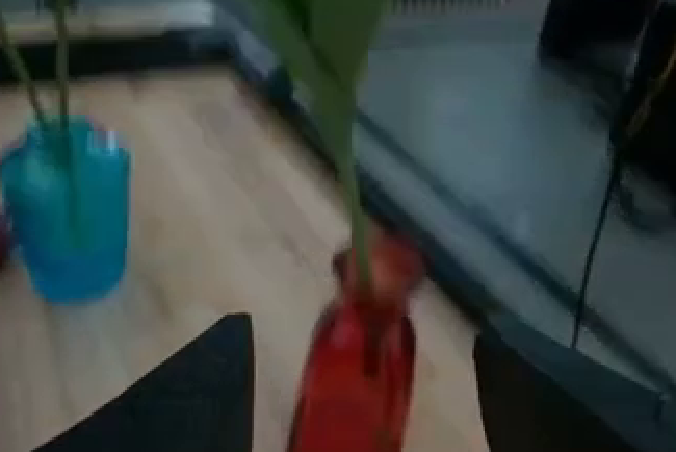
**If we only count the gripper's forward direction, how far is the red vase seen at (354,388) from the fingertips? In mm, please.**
Approx. 142mm

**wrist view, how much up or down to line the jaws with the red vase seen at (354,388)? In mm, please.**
Down 105mm

